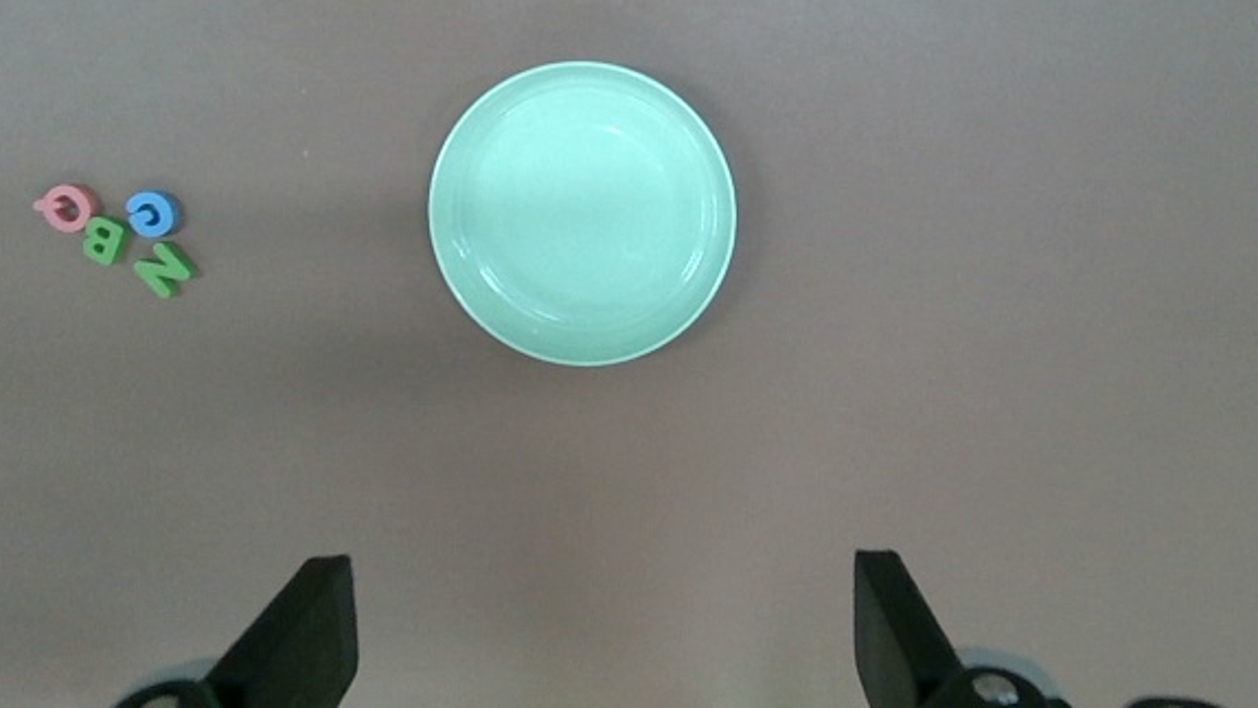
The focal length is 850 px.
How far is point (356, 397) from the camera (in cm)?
60.5
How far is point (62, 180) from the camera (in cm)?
57.8
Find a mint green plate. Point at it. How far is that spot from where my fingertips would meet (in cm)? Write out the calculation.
Where the fingertips would meet: pixel (604, 568), depth ~ 16.4 cm
Mint green plate: pixel (584, 213), depth ~ 56.8 cm
Forward = object depth - fingertip depth = 56.8 - 16.4 = 40.4 cm
Right of the fingertips ~ -4.0 cm
Down from the fingertips ~ -9.1 cm
Total distance = sqrt(forward**2 + right**2 + down**2) = sqrt(40.4**2 + (-4.0)**2 + (-9.1)**2) = 41.6 cm
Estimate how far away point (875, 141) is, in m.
0.554
